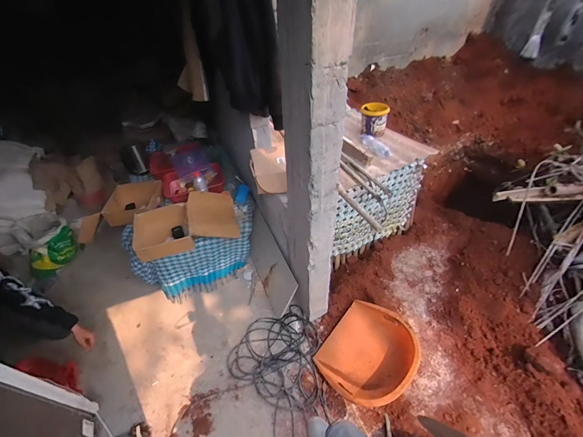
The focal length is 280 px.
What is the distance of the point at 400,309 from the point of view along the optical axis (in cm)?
148.7

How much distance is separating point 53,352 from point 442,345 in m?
1.912

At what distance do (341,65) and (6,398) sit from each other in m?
1.311

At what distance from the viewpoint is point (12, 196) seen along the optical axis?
1754 mm

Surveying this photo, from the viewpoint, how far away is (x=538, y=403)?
3.673 ft

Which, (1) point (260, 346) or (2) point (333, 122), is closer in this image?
(2) point (333, 122)

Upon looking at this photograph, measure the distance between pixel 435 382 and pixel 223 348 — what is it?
39.71 inches

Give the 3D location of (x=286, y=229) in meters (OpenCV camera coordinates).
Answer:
(-0.025, 0.051, 1.336)

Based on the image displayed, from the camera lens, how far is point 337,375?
1291mm

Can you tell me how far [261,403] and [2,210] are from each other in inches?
75.14

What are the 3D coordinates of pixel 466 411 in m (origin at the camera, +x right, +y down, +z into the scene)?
(0.718, 0.791, 1.155)

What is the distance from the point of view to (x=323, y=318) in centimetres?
147.4

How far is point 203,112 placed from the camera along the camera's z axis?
7.849 feet

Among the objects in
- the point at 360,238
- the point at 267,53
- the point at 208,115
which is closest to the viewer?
the point at 267,53

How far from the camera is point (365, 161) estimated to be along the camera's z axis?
4.753ft

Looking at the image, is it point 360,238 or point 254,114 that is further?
point 360,238

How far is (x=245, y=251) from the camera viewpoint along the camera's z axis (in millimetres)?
1609

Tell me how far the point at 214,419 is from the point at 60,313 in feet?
2.807

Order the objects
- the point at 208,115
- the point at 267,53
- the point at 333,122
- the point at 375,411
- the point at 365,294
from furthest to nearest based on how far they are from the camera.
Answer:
1. the point at 208,115
2. the point at 365,294
3. the point at 375,411
4. the point at 267,53
5. the point at 333,122

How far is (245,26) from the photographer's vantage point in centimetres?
99.1

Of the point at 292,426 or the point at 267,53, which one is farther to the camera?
the point at 292,426

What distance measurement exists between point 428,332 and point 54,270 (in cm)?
221.9

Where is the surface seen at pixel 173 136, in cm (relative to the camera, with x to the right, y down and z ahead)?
(-100.5, -70.0, 240.4)
